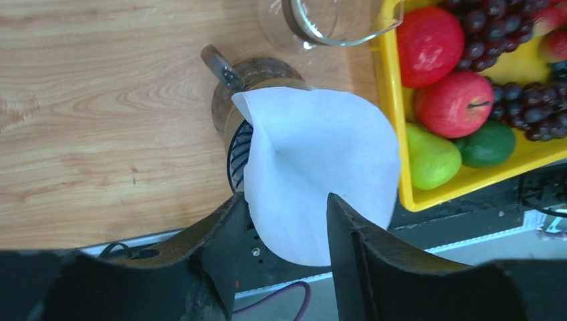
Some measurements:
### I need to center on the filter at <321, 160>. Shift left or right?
right

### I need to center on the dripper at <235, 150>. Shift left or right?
left

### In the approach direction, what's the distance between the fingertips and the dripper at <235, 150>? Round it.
roughly 4 centimeters

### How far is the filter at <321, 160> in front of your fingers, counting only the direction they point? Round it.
roughly 4 centimeters

